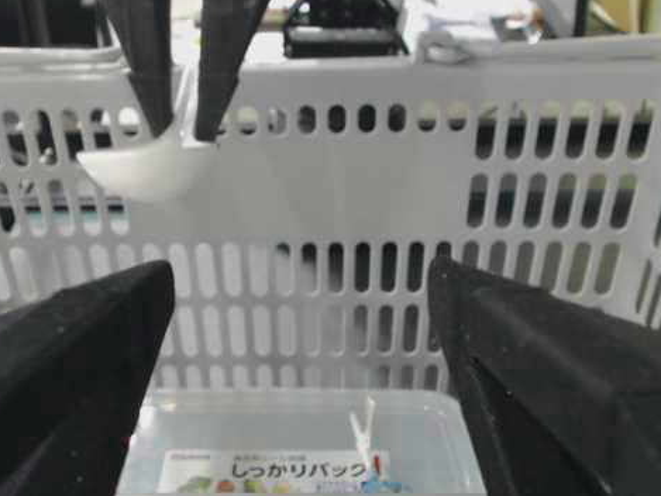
[request] At which pixel can you see the grey shopping basket, and how far away, in millimetres? Answer in JSON.
[reply] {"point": [543, 176], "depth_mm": 373}
